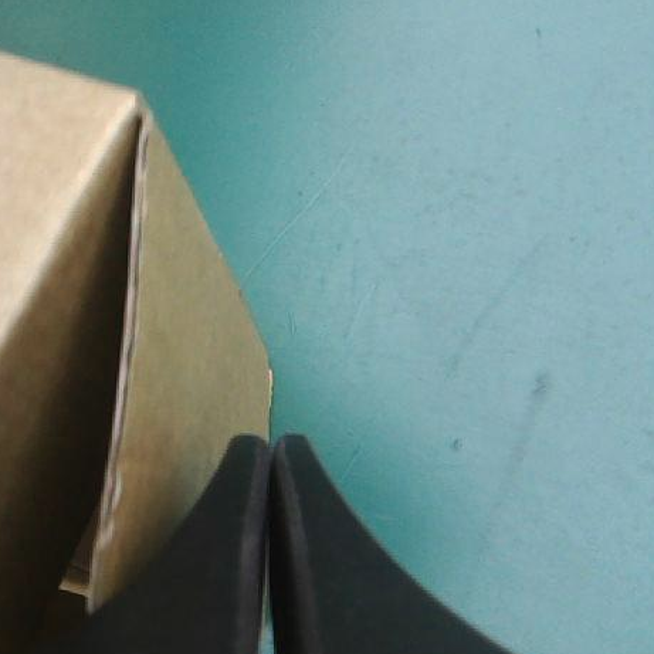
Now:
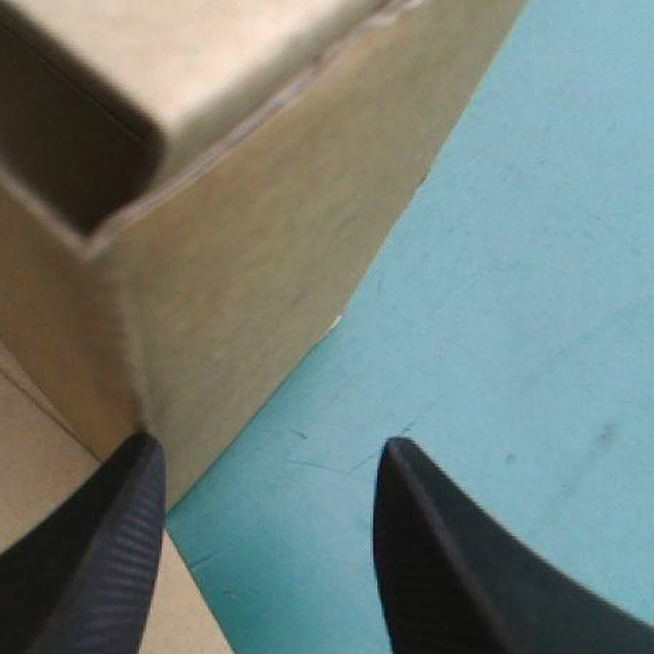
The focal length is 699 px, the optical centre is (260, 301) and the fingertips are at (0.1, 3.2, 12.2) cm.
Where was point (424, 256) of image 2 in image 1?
[322, 280]
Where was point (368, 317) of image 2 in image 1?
[290, 361]
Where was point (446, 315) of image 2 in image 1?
[359, 330]
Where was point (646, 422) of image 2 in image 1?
[575, 360]
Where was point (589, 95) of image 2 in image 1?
[432, 47]
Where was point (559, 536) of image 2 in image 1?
[522, 498]
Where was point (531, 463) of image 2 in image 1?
[477, 440]
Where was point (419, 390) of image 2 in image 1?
[356, 411]
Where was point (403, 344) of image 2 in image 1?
[329, 374]
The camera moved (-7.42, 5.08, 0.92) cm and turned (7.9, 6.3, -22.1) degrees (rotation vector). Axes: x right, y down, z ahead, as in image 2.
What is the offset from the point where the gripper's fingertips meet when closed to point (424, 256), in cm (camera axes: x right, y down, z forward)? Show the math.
In image 1: (322, 280)
Lens distortion: small
Without the rotation = (322, 280) rotated by (-7.9, -6.3, 22.1) degrees = (232, 385)
Shift in x = 232 - 424 = -192 px
Pixels from centre = 232 - 260 = -28 px
Depth = (focal length * move right - pixels from centre * move ahead) / shift = (699 * (-7.42) - (-28) * 0.92) / (-192) = (-5186.58 - (-25.76)) / (-192) = -5160.82 / (-192) = 26.9 cm
Right of the camera = (x - centre x) * depth / focal length = (424 - 260) * 26.9 / 699 = 6.3 cm
Down from the camera = (y - centre y) * depth / focal length = (256 - 301) * 26.9 / 699 = -1.7 cm
Offset = (right, down, depth) - fingertips = (6.3, -1.7, 26.9) - (0.1, 3.2, 12.2) = (6.2, -4.9, 14.7) cm
Between the fingers? no
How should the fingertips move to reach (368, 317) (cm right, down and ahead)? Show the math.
In image 1: (290, 361)
Lens distortion: small
Without the rotation = (290, 361) rotated by (-7.9, -6.3, 22.1) degrees = (170, 450)
Shift in x = 170 - 368 = -198 px
Pixels from centre = 170 - 260 = -90 px
Depth = (focal length * move right - pixels from centre * move ahead) / shift = (699 * (-7.42) - (-90) * 0.92) / (-198) = (-5186.58 - (-82.8)) / (-198) = -5103.78 / (-198) = 25.8 cm
Right of the camera = (x - centre x) * depth / focal length = (368 - 260) * 25.8 / 699 = 4.0 cm
Down from the camera = (y - centre y) * depth / focal length = (317 - 301) * 25.8 / 699 = 0.6 cm
Offset = (right, down, depth) - fingertips = (4.0, 0.6, 25.8) - (0.1, 3.2, 12.2) = (3.9, -2.6, 13.6) cm
Between the fingers? no
